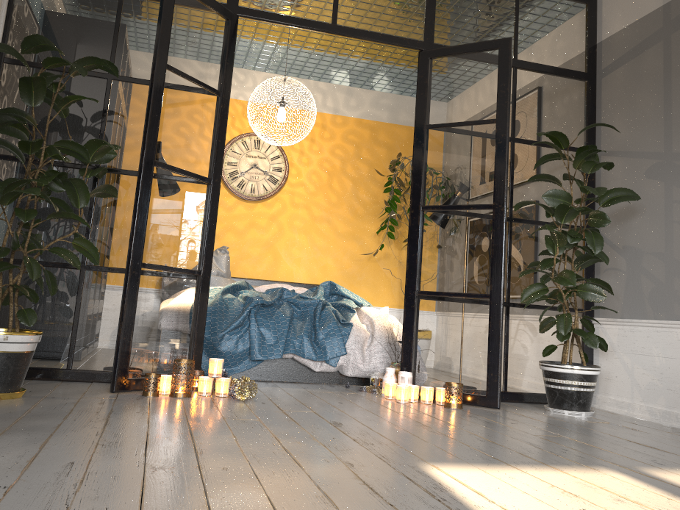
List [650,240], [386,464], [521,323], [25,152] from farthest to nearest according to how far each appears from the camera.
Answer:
[521,323]
[650,240]
[25,152]
[386,464]

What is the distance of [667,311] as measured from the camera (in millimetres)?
3942

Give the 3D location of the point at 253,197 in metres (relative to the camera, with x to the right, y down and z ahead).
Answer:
(-0.89, -0.59, 6.66)

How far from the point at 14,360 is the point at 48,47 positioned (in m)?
1.65

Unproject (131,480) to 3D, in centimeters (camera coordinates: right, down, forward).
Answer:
(-56, 61, 180)

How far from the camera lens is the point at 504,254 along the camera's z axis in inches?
156

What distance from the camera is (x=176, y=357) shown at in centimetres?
369

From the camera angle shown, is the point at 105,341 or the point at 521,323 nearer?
the point at 105,341

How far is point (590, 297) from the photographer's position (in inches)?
152

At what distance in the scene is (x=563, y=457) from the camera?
262cm

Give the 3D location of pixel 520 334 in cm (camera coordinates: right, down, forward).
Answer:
(122, 53, 445)

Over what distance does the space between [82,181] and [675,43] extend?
3.62 meters

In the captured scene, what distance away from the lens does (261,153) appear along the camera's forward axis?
6709mm

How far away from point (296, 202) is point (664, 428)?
13.5ft

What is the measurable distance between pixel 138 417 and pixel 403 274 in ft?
15.2

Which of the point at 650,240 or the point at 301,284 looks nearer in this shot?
the point at 650,240

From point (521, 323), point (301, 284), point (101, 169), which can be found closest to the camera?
point (101, 169)

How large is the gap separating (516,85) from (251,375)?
2.74m

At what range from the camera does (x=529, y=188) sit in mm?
4549

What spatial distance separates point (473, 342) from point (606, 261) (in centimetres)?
95

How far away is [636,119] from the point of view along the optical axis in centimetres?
431

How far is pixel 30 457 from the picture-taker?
194 centimetres

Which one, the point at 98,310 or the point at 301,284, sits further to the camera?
the point at 301,284
